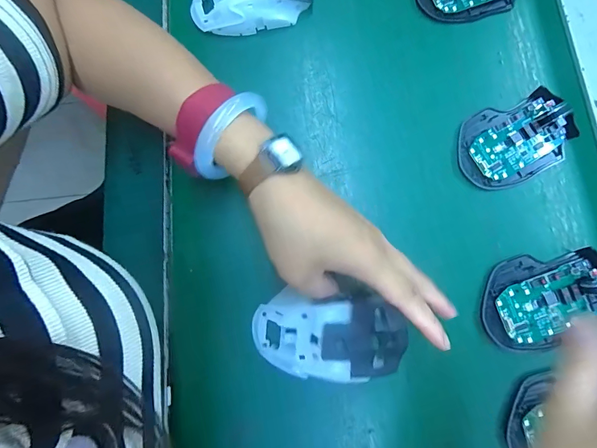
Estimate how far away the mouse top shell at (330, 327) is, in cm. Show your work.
Opposite edges: (253, 343), (407, 323)
Actual span ≈ 11.6 cm
Apparent span = √((407 − 253)² + (343 − 323)²) = 155 px
Focal length ≈ 350 px
Distance = focal length × actual span / apparent span = 350 × 11.6 / 155 = 26.2 cm
